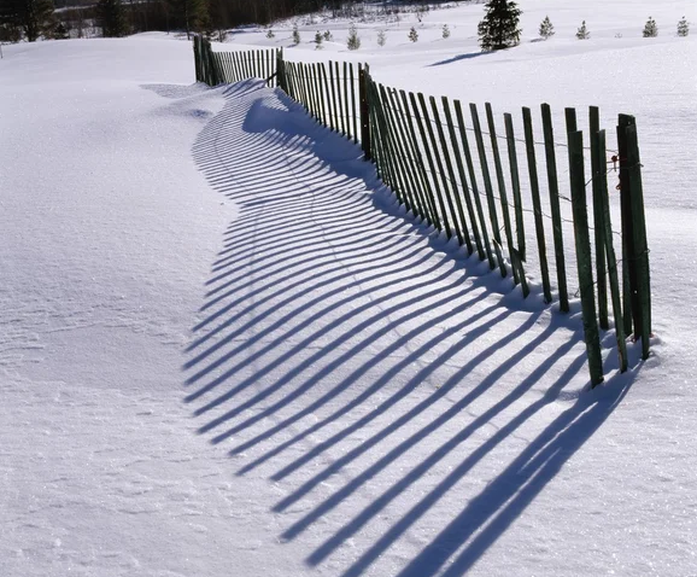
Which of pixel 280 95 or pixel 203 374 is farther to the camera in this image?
pixel 280 95

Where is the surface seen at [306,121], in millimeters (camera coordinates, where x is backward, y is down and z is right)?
(-11303, -2372, -591)

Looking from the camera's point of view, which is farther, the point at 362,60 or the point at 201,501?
the point at 362,60

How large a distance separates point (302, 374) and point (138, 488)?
107cm

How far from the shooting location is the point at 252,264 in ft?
16.9

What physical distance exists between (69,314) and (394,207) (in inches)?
130

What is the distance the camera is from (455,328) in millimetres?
4114

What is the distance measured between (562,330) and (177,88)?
16168mm

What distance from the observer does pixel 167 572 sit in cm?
237

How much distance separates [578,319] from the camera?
13.5 ft

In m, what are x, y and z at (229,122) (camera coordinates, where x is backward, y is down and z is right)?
(-12.24, -2.55, -1.83)

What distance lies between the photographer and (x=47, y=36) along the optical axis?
56053mm

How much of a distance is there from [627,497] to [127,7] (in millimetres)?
83636

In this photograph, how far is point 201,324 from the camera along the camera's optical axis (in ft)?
14.1

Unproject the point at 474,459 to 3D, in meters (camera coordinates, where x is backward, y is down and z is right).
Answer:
(-2.90, 0.62, 0.46)

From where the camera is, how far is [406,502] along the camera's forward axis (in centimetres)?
266

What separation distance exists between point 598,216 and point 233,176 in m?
5.69

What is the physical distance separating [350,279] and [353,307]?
0.47 metres

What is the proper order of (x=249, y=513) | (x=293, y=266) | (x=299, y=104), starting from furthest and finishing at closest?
(x=299, y=104) → (x=293, y=266) → (x=249, y=513)

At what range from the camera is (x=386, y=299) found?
4.51 m

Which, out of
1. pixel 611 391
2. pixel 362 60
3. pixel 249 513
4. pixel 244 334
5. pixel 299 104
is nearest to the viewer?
pixel 249 513

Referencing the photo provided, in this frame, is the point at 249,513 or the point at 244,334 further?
the point at 244,334

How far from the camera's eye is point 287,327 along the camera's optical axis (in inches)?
165
